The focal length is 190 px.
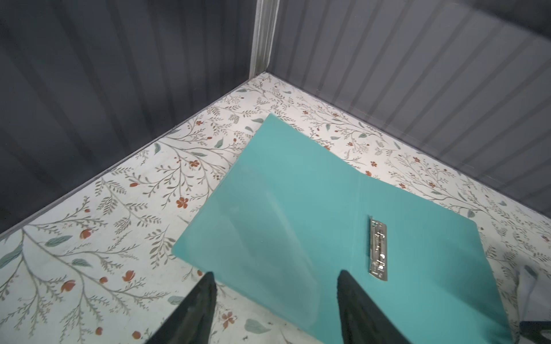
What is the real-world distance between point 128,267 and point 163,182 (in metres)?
0.12

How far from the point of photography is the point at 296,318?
0.800 ft

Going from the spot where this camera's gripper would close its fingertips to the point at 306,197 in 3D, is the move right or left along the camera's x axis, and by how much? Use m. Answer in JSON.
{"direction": "right", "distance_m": 0.057}

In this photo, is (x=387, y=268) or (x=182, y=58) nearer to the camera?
(x=387, y=268)

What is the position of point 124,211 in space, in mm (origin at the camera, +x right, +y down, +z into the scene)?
(-215, 52, 274)

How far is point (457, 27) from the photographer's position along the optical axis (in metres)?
0.40

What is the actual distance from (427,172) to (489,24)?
29.6 centimetres

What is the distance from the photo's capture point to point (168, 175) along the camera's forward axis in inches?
12.74

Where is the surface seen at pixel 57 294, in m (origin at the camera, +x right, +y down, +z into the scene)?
(-0.237, 0.125, 0.210)

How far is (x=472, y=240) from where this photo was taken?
1.257 ft

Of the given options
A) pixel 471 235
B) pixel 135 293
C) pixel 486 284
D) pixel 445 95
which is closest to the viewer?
pixel 135 293

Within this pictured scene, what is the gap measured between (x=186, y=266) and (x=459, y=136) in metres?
0.68

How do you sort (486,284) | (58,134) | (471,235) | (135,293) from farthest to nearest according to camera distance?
1. (471,235)
2. (486,284)
3. (58,134)
4. (135,293)

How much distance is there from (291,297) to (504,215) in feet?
1.82

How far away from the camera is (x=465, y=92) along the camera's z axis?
0.45 metres

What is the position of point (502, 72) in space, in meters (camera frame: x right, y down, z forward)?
(0.479, -0.197, 0.407)

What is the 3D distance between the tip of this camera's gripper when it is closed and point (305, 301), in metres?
0.20

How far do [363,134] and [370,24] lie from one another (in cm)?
24.6

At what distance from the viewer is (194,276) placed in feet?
0.81

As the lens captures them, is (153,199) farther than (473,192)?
No

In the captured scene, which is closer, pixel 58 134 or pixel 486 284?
pixel 58 134

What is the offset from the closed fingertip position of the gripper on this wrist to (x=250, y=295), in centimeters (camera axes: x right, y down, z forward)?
(-3.2, 9.7, 15.4)

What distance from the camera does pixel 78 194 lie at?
275mm

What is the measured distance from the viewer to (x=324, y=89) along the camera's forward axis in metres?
0.61

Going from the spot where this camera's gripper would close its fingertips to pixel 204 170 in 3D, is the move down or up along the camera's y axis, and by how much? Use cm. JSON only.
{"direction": "up", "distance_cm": 5.4}

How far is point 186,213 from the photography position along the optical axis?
0.29m

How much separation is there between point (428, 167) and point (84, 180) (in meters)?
0.74
